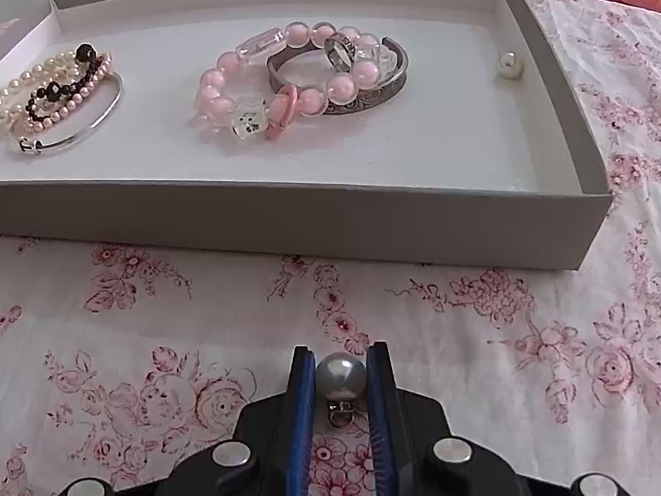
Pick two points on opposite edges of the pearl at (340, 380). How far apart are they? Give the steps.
Actual size ≈ 1.3 cm
Edge pixels: (340, 352), (340, 401)
Size in the image = 401 − 352 = 49 px
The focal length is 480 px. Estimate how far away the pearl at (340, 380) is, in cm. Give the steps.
Depth = focal length × actual size / size in the image = 480 × 1.3 / 49 = 12.7 cm
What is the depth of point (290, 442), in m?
0.083
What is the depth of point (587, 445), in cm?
11.0
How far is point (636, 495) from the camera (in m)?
0.098
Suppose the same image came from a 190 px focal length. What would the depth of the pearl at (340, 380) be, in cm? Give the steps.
Depth = focal length × actual size / size in the image = 190 × 1.3 / 49 = 5.0 cm
